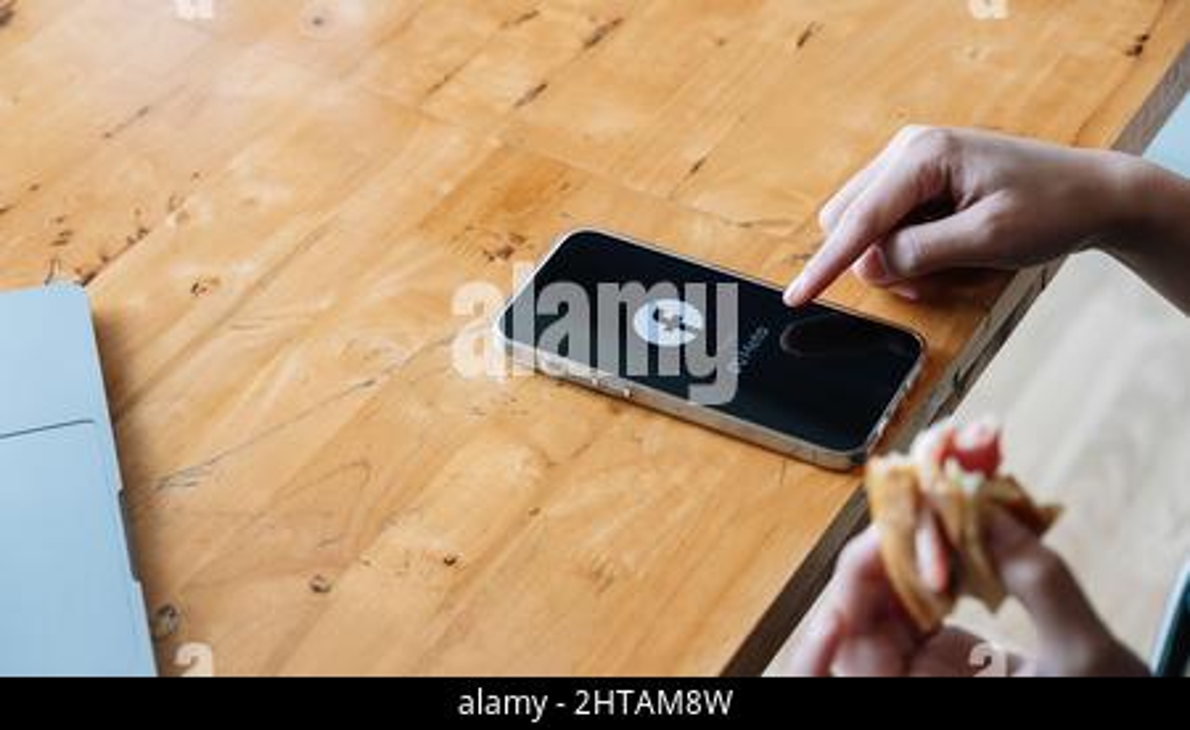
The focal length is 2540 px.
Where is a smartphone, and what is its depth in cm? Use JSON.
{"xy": [710, 347], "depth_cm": 91.1}
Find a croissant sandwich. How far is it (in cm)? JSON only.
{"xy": [945, 519], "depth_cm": 77.9}
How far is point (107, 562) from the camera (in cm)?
85.6
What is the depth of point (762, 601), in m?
0.845
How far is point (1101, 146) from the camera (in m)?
1.005
